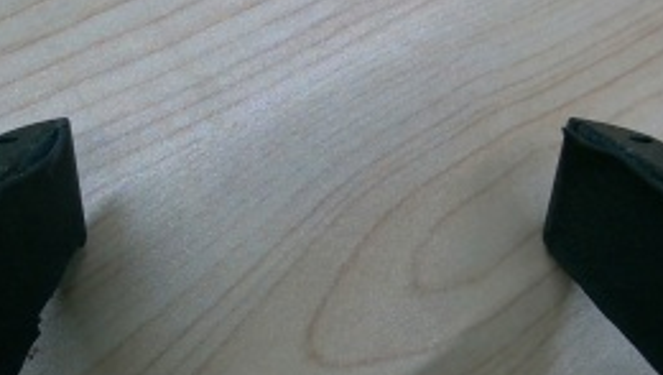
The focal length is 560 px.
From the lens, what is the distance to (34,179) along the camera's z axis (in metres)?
0.072

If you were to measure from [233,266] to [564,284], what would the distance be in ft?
0.189

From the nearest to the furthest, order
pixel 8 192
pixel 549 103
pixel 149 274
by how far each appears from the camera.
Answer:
pixel 8 192 → pixel 149 274 → pixel 549 103

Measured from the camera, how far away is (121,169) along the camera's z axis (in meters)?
0.101

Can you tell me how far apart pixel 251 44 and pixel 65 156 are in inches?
1.87

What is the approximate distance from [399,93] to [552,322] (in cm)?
5.0

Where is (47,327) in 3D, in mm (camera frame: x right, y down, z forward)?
(-48, 24, 89)

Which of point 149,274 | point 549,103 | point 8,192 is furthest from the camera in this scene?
point 549,103

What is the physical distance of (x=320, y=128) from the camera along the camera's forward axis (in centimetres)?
10.7

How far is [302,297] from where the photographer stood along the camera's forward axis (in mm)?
95

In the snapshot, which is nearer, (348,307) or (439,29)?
(348,307)

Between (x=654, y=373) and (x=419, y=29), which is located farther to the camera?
(x=419, y=29)

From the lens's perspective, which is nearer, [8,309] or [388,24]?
[8,309]

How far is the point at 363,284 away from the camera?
0.097 metres

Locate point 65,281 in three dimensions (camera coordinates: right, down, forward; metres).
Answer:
(-0.046, 0.016, 0.092)

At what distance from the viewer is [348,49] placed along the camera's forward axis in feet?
0.376

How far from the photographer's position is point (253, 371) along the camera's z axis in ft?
0.296

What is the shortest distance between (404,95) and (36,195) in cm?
7.0

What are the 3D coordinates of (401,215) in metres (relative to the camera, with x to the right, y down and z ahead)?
(0.012, 0.005, 0.103)

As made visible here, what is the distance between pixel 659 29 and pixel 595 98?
25 millimetres

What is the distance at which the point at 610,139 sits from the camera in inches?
3.31

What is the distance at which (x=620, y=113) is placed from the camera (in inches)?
4.54

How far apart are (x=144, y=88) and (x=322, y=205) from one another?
43 mm
